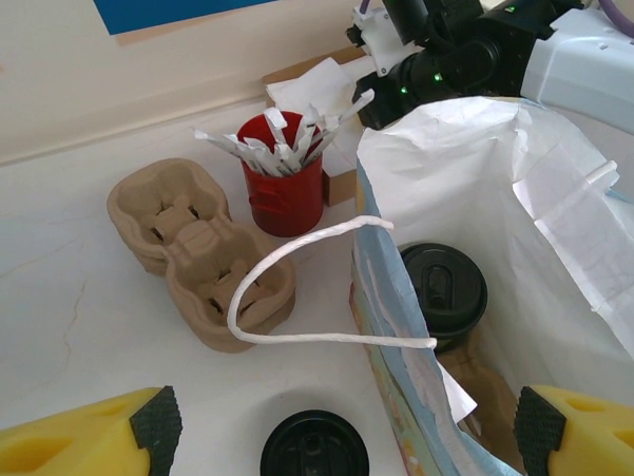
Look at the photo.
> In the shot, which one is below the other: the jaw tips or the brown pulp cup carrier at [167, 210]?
In the shot, the jaw tips are below the brown pulp cup carrier at [167, 210].
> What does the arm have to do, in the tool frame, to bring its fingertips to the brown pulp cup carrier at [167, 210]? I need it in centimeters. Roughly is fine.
Shift 19 cm left, 8 cm down and 36 cm forward.
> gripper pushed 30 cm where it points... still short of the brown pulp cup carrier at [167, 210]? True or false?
True
